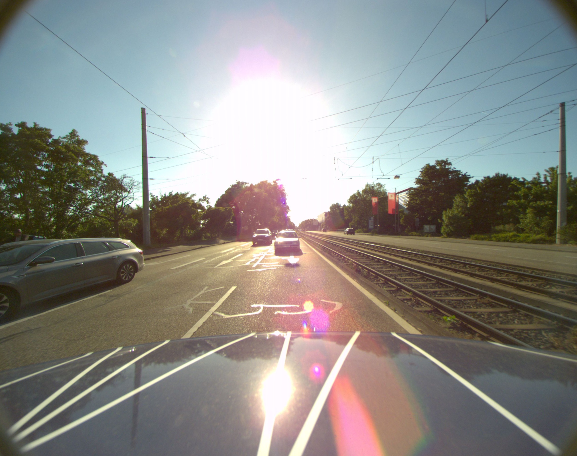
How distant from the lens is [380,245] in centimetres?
1803

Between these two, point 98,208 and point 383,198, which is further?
point 383,198

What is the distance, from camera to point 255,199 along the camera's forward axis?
54.7m

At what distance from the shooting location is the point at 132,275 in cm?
654

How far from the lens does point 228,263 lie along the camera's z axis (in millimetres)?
10369

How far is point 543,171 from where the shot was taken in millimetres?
22979

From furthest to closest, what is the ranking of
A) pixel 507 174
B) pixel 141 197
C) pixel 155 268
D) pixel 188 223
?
pixel 507 174 > pixel 188 223 > pixel 141 197 > pixel 155 268

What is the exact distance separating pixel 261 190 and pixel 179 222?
33.4 meters

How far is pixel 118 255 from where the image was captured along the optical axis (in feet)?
20.5

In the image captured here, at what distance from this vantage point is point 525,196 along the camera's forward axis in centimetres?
2286

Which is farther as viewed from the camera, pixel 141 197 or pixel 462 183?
pixel 462 183

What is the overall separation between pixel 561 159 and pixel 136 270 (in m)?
29.5

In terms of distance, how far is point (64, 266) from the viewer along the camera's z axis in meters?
4.59

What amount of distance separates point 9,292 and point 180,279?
3756 millimetres

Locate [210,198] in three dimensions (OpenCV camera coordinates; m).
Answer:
(-11.78, -4.70, 30.05)

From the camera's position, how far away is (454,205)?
3003 cm

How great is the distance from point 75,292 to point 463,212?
38131 millimetres

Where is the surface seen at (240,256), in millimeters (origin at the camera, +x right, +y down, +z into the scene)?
(-3141, 1658, 12891)

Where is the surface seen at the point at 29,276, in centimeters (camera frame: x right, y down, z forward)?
(-524, 93, 409)

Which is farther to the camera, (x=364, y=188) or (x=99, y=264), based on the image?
(x=364, y=188)

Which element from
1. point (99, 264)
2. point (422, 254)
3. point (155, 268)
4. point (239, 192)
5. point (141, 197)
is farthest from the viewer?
point (239, 192)

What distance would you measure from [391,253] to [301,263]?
7890mm

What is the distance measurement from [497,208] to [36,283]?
38.6m
